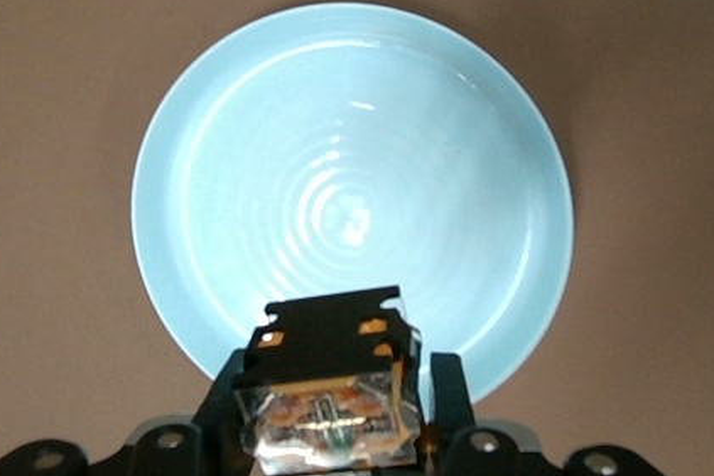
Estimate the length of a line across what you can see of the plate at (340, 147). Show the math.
Physical size ≈ 18.4 cm
Edges: (136, 174), (571, 218)
Size in the image = √((571 - 136)² + (218 - 174)²) = 437 px
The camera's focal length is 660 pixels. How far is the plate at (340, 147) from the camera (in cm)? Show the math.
Depth = focal length × physical size / size in the image = 660 × 18.4 / 437 = 27.8 cm
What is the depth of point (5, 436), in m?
0.33
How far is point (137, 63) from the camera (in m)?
0.29
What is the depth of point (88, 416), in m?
0.32
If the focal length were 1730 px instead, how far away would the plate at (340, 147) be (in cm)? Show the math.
Depth = focal length × physical size / size in the image = 1730 × 18.4 / 437 = 72.8 cm
